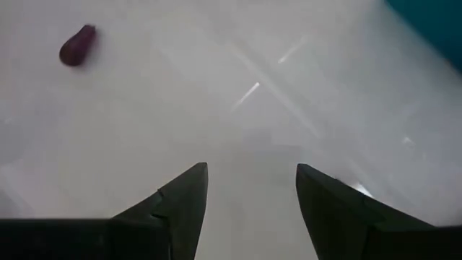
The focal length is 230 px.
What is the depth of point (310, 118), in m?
0.274
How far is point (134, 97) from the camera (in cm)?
29.8
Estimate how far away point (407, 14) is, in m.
0.254
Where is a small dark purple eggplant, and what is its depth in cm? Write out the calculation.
Position in the image: (76, 48)
Endpoints: (67, 64), (88, 25)
Span in pixels = √((88 - 67)² + (64 - 25)²) = 44 px
Physical span ≈ 5.7 cm
Depth = focal length · physical span / span in pixels = 230 · 5.7 / 44 = 29.8 cm
